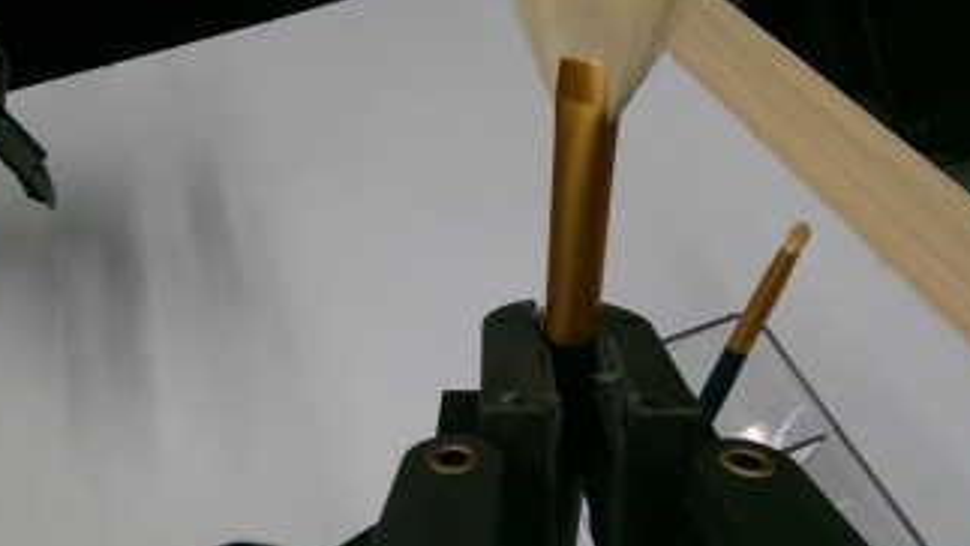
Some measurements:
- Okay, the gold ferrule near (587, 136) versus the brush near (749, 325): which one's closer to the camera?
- I'd say the gold ferrule.
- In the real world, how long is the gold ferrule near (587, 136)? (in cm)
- It measures roughly 4 centimetres.
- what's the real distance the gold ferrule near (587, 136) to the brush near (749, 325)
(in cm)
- Roughly 13 centimetres in a straight line.
